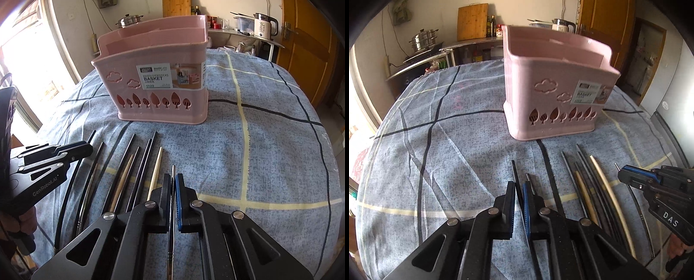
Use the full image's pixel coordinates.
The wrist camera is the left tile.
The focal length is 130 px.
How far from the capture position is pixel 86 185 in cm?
14.5

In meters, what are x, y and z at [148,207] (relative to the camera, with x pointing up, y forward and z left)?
(-0.039, 0.075, 0.014)

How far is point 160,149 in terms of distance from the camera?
0.161 meters

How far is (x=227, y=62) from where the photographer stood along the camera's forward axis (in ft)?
0.964

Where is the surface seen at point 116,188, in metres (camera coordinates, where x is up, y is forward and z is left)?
(-0.051, 0.140, 0.064)

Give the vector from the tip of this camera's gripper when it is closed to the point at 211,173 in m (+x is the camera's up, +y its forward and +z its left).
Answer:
(0.006, 0.005, -0.042)

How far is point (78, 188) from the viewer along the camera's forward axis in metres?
0.144

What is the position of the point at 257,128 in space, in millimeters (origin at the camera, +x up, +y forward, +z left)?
(22, 155, -119)

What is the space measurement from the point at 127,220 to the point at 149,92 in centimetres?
14.3

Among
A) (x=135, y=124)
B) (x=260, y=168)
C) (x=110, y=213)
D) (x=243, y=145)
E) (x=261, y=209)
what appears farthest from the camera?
(x=135, y=124)

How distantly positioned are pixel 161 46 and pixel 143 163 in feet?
0.425

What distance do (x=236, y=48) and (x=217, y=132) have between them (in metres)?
1.457

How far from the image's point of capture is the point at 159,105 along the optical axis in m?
0.173

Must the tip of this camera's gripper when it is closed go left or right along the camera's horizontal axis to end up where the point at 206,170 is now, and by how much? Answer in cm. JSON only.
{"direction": "right", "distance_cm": 3.7}

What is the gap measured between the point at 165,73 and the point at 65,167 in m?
0.147

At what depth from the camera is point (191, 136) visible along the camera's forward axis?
0.167 meters

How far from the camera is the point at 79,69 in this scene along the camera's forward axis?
0.962m

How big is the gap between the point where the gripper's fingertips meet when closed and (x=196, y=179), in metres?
0.026

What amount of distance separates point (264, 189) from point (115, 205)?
0.541 feet

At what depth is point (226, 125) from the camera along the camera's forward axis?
0.167 meters

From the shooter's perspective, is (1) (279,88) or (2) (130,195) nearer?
(2) (130,195)

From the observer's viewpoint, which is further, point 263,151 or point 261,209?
point 263,151

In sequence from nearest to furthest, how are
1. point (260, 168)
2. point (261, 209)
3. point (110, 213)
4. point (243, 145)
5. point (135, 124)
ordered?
point (110, 213) < point (261, 209) < point (260, 168) < point (243, 145) < point (135, 124)

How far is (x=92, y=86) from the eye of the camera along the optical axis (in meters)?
0.321

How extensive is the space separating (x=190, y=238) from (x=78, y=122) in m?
0.283

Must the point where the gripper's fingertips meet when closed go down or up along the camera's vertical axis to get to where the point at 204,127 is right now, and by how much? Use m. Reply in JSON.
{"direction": "up", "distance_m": 0.060}
